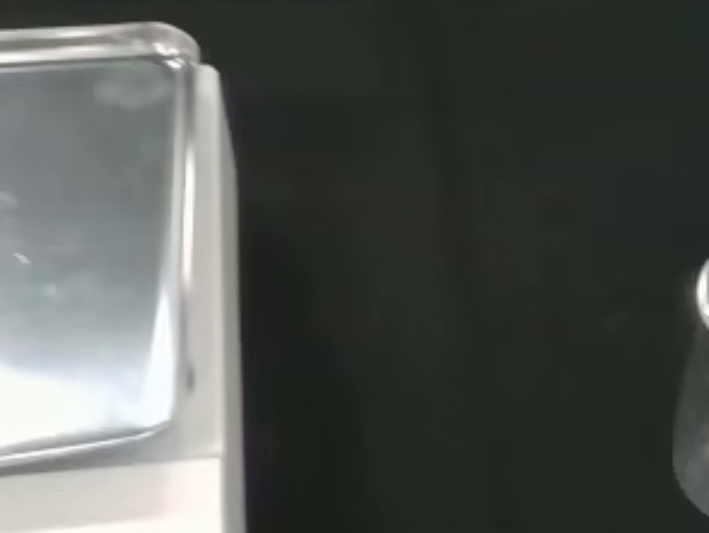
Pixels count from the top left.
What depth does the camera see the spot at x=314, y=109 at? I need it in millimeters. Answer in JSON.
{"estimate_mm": 541}
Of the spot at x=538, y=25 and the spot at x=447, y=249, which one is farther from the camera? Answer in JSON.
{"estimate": "spot at x=538, y=25"}
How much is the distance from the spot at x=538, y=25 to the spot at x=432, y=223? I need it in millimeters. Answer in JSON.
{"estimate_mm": 113}
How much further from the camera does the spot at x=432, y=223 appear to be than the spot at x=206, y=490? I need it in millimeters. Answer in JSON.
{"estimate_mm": 134}
